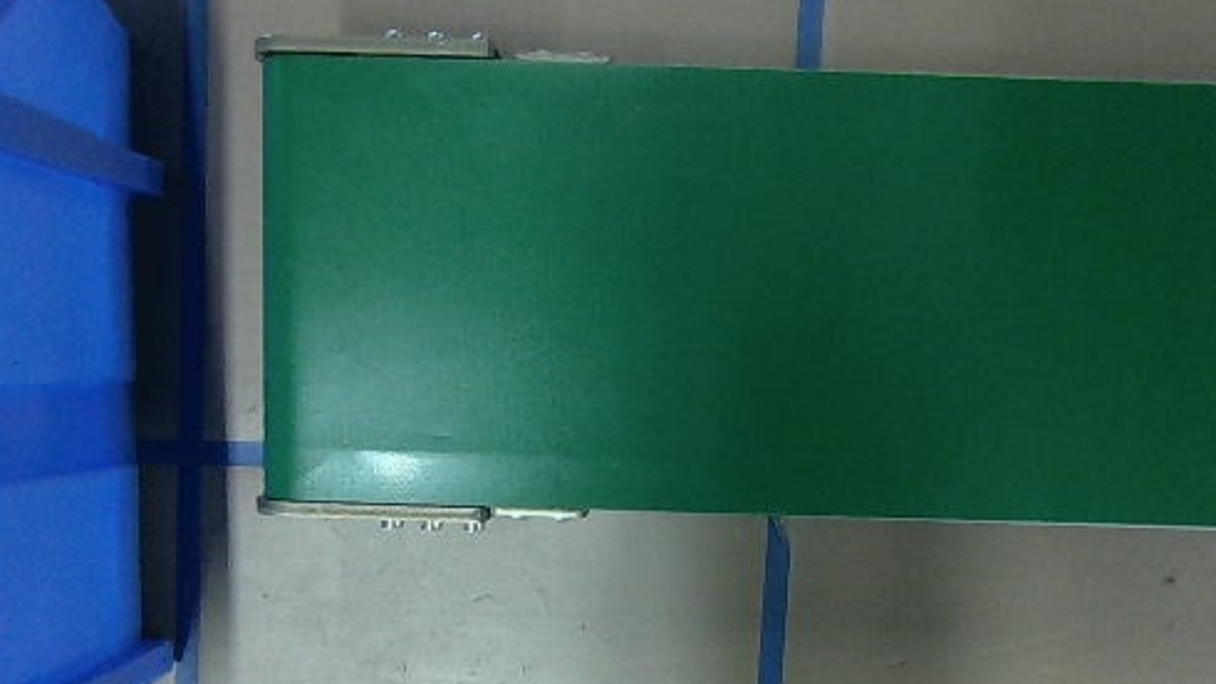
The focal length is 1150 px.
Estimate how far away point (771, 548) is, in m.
0.467
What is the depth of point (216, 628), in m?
0.470
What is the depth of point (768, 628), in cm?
47.0
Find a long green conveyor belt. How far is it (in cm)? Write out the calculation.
Position in the image: (565, 283)
Endpoints: (848, 513), (860, 75)
Size in the image = √((860 - 848)² + (513 - 75)²) = 438 px
True size ≈ 14.8 cm
Distance from the camera = focal length · true size / size in the image = 1150 · 14.8 / 438 = 38.9 cm
